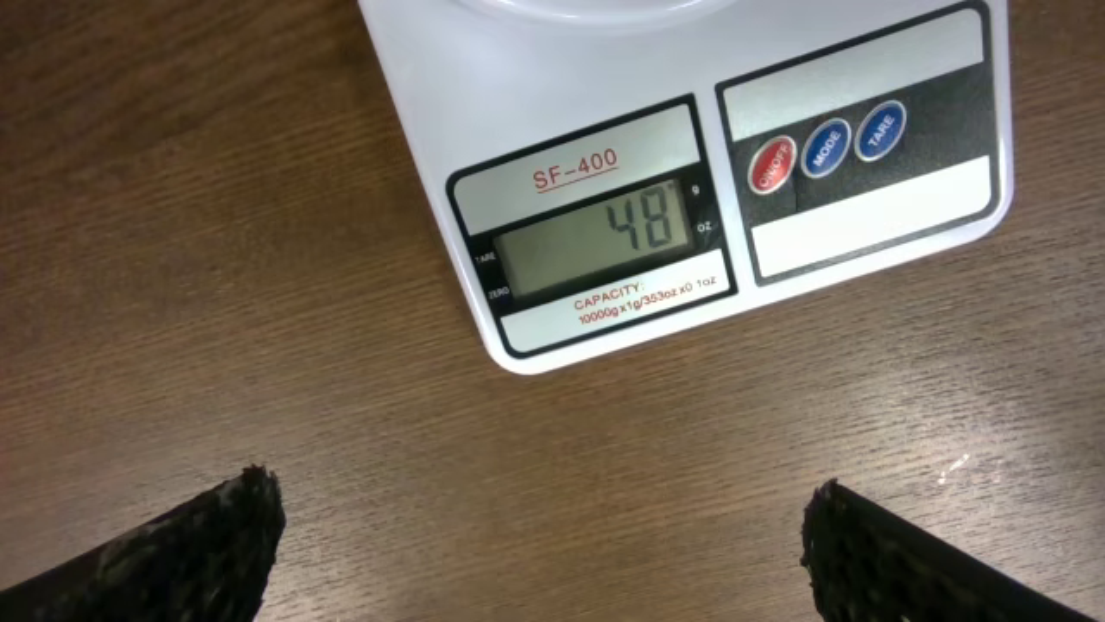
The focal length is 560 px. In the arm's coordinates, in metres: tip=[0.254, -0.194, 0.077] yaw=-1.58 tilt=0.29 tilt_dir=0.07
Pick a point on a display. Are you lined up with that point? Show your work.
Display: at (627, 227)
Going straight down, the gripper lands at: (557, 371)
Gap right in the picture ≈ 0.020 m
Gap up in the picture ≈ 0.046 m
Picture right, in the arm's axes = (cos(yaw), sin(yaw)) = (cos(-1.58), sin(-1.58)) = (-0.009, -1.000)
Picture up, in the arm's axes = (-sin(yaw), cos(yaw)) = (1.000, -0.009)
Move = gap right × picture right + gap up × picture up = 0.020 × (-0.009, -1.000) + 0.046 × (1.000, -0.009) = (0.046, -0.020) m
New position = tip + move = (0.254, -0.194) + (0.046, -0.020) = (0.300, -0.214) m
Distance to move = √(0.046² + (-0.020)²) = 0.050 m
Lined up (within 0.02 m)? 0.050 ≥ 0.02, so no
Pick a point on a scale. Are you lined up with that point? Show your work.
Scale: at (693, 158)
Going straight down, the gripper lands at: (557, 371)
Gap right in the picture ≈ 0.036 m
Gap up in the picture ≈ 0.064 m
Picture right, in the arm's axes = (cos(yaw), sin(yaw)) = (cos(-1.58), sin(-1.58)) = (-0.009, -1.000)
Picture up, in the arm's axes = (-sin(yaw), cos(yaw)) = (1.000, -0.009)
Move = gap right × picture right + gap up × picture up = 0.036 × (-0.009, -1.000) + 0.064 × (1.000, -0.009) = (0.064, -0.037) m
New position = tip + move = (0.254, -0.194) + (0.064, -0.037) = (0.318, -0.231) m
Distance to move = √(0.064² + (-0.037)²) = 0.074 m
Lined up (within 0.02 m)? 0.074 ≥ 0.02, so no
